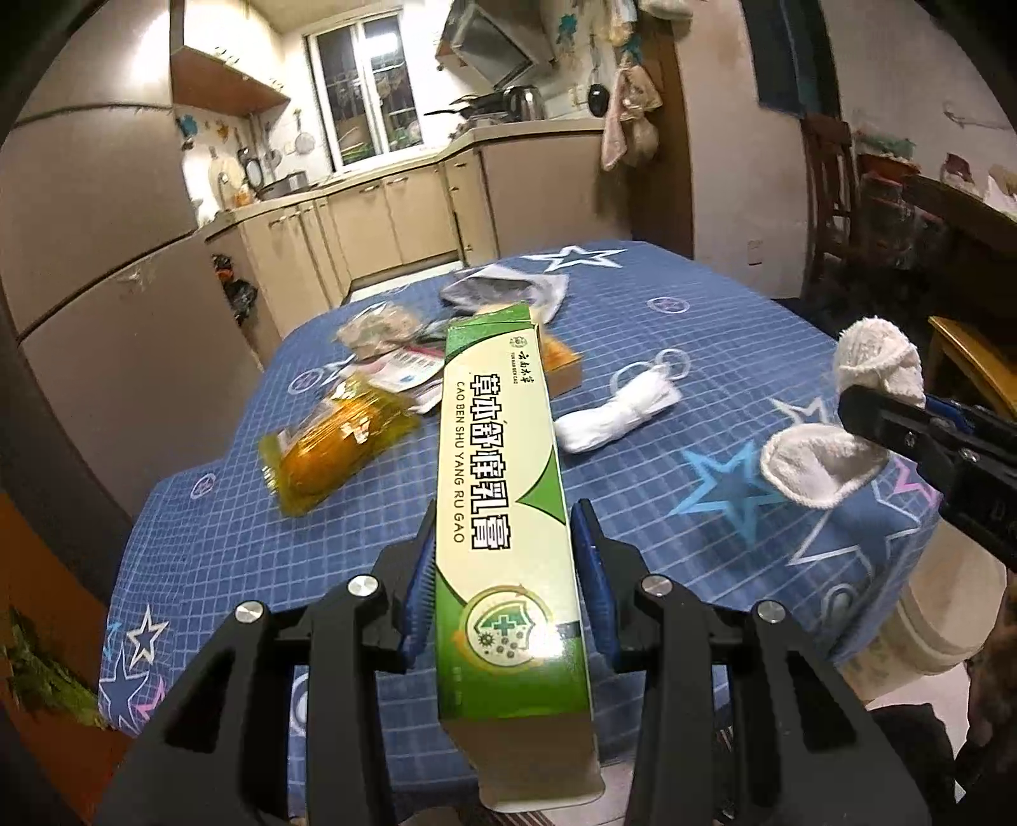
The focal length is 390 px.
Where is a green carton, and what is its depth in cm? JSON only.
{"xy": [503, 483], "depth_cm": 10.7}
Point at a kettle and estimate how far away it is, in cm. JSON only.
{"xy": [525, 102], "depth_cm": 117.7}
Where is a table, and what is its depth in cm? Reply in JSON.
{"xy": [731, 305], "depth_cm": 35.4}
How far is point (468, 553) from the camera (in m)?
0.095
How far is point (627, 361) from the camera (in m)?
0.298
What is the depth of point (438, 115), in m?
2.331
